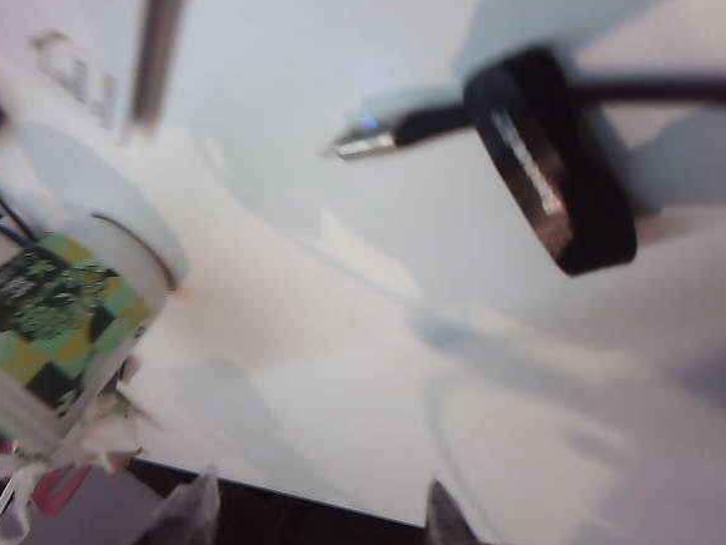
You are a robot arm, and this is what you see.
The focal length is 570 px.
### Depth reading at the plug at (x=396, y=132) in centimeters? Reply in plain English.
It's about 12.4 centimetres away.

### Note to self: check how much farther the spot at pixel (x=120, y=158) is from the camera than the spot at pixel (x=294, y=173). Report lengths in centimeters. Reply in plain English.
5.5 centimetres farther.

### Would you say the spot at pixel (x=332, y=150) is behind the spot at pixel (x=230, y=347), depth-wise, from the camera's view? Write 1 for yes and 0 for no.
0

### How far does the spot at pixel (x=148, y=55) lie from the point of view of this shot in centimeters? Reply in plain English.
It's about 16.3 centimetres away.

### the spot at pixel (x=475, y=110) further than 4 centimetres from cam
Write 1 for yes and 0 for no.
1

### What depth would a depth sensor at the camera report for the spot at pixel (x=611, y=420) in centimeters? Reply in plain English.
17.3 centimetres.

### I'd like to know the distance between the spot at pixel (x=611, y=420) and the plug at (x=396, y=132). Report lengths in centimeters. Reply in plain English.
Close to 11.3 centimetres.

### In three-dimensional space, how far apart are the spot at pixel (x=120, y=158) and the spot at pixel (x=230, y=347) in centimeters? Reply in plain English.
It's about 13.7 centimetres.

